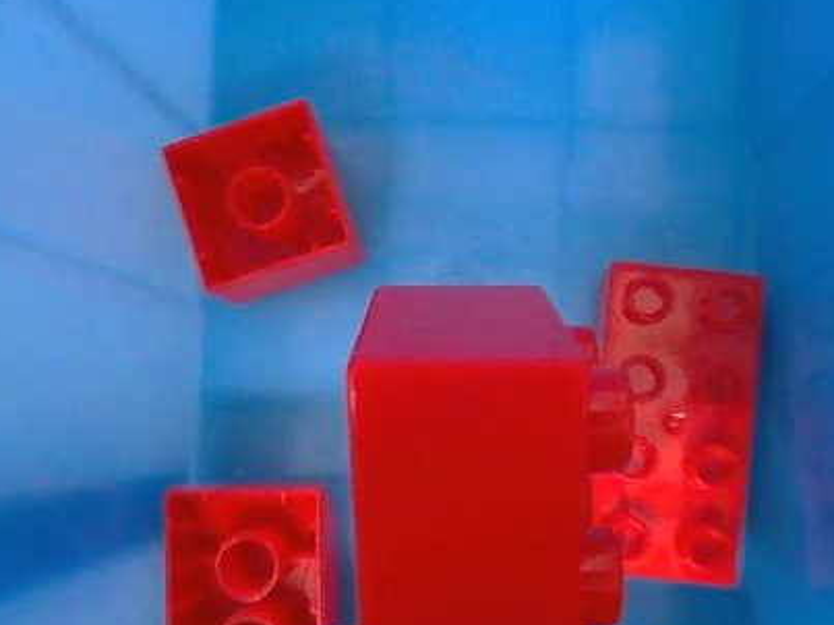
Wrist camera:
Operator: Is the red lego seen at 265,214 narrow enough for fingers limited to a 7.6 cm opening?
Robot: Yes.
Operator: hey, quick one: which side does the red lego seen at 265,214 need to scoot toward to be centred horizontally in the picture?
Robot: Right.
